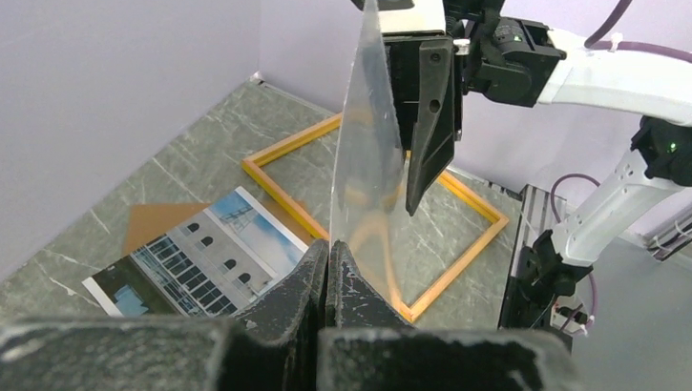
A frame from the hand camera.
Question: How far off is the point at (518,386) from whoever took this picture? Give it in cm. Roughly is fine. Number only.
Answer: 3

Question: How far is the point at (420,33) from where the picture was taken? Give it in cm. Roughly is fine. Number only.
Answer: 30

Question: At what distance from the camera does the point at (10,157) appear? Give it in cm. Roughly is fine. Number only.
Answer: 53

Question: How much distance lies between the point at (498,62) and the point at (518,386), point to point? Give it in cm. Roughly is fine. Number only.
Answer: 37

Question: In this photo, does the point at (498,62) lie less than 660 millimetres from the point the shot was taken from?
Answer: Yes.

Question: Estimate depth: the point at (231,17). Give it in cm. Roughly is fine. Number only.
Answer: 84

